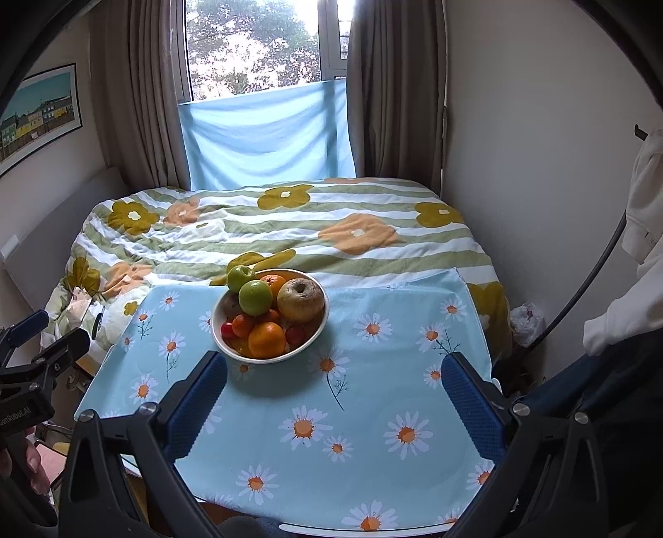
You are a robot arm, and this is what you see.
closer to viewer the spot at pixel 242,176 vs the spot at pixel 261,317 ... The spot at pixel 261,317
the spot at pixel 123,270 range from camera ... 83 centimetres
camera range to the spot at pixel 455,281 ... 46 centimetres
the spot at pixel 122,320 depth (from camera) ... 63 centimetres
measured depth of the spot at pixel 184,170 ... 137 centimetres
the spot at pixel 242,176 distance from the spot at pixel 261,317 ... 145 centimetres
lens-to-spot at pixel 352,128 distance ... 125 centimetres
